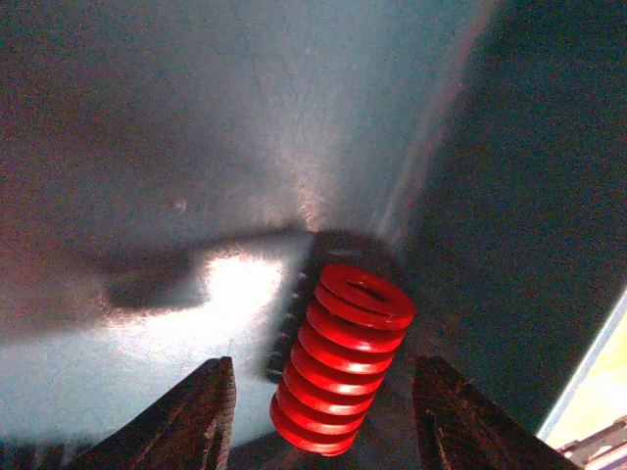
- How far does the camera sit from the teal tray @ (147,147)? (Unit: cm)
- About 9.0 cm from the camera.
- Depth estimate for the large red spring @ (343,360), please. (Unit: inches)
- Maybe 4.1 in.
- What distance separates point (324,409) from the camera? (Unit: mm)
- Its depth is about 107 mm.
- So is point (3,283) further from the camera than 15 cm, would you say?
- no
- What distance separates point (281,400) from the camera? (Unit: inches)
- I'd estimate 4.5 in.
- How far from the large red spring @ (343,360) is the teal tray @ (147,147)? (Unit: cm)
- My estimate is 7.3 cm.
